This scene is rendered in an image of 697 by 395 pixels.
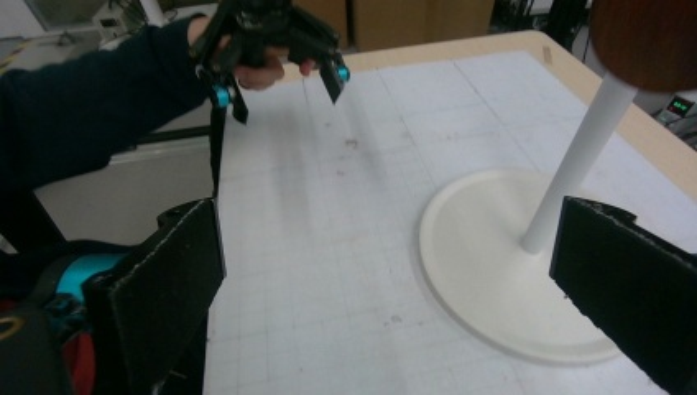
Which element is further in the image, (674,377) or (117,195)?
(117,195)

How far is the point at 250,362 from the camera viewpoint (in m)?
0.288

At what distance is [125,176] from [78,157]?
118.0 cm

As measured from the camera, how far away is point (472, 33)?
6.374ft

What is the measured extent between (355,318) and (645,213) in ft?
1.047

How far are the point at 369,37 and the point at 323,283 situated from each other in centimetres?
176.2

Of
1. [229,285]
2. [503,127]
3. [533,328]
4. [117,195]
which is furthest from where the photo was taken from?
[117,195]

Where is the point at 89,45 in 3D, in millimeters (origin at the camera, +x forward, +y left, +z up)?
(2327, 1697, 995)

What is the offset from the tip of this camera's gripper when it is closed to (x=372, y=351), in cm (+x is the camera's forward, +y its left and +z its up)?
(17.8, -1.1, -11.9)

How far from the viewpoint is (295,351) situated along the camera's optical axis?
0.962 ft

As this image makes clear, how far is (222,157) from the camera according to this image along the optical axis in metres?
0.464

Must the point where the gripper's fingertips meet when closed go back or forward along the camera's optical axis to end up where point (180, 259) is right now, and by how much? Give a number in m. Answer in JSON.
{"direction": "back", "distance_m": 0.040}

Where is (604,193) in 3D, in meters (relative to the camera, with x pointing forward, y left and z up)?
(0.388, -0.280, 0.004)

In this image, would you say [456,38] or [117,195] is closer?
[117,195]

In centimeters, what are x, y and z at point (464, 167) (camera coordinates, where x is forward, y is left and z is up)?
(42.7, -13.9, 3.6)

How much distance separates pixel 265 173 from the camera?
1.436 feet

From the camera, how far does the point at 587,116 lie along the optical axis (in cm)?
23.0

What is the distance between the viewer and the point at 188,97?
0.430 metres

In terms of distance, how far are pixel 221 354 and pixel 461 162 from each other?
0.328 m

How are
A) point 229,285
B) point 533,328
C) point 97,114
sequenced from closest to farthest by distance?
point 533,328, point 229,285, point 97,114

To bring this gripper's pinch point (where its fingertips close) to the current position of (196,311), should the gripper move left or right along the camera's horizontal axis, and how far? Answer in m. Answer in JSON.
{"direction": "left", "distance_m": 0.042}

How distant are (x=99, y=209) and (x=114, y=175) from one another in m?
0.188

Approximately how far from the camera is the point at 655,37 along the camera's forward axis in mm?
137

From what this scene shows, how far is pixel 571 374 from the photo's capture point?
27.0cm

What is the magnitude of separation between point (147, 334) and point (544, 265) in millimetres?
338

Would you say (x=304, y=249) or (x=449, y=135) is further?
(x=449, y=135)

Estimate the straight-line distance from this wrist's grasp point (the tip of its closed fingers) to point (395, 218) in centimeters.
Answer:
27.3
